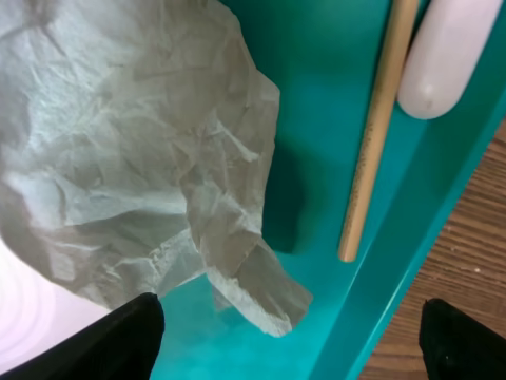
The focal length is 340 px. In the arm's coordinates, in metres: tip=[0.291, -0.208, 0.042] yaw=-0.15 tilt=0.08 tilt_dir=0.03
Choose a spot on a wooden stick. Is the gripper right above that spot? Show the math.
Wooden stick: at (358, 206)
Going straight down, the gripper lands at: (289, 308)
Offset right in the image ≈ 0.030 m
Offset up in the image ≈ 0.010 m
Image right, in the arm's axes = (cos(yaw), sin(yaw)) = (cos(-0.15), sin(-0.15)) = (0.989, -0.149)
Image up, in the arm's axes = (-sin(yaw), cos(yaw)) = (0.149, 0.989)
Move = offset right × image right + offset up × image up = 0.030 × (0.989, -0.149) + 0.010 × (0.149, 0.989) = (0.031, 0.005) m
New position = tip + move = (0.291, -0.208) + (0.031, 0.005) = (0.322, -0.203) m
Length of the move = √(0.031² + 0.005²) = 0.031 m
Lined up (within 0.02 m)? 0.031 ≥ 0.02, so no
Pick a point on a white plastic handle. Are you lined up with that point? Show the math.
White plastic handle: at (454, 31)
Going straight down, the gripper lands at: (289, 308)
Offset right in the image ≈ 0.053 m
Offset up in the image ≈ 0.072 m
Image right, in the arm's axes = (cos(yaw), sin(yaw)) = (cos(-0.15), sin(-0.15)) = (0.989, -0.149)
Image up, in the arm's axes = (-sin(yaw), cos(yaw)) = (0.149, 0.989)
Move = offset right × image right + offset up × image up = 0.053 × (0.989, -0.149) + 0.072 × (0.149, 0.989) = (0.063, 0.063) m
New position = tip + move = (0.291, -0.208) + (0.063, 0.063) = (0.354, -0.145) m
Length of the move = √(0.063² + 0.063²) = 0.089 m
Lined up (within 0.02 m)? 0.089 ≥ 0.02, so no
